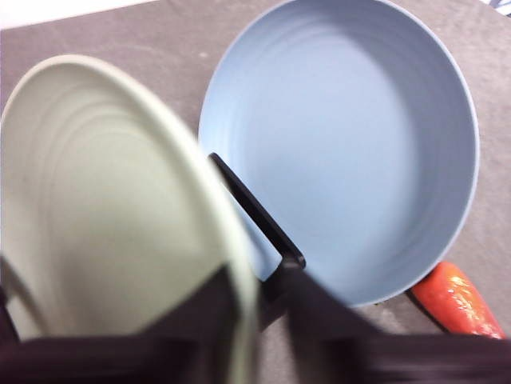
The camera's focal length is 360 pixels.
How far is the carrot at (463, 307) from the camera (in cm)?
27.8
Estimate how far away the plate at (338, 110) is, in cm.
23.0
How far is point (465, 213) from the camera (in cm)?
18.5
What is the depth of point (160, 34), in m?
0.489
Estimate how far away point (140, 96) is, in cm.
15.8
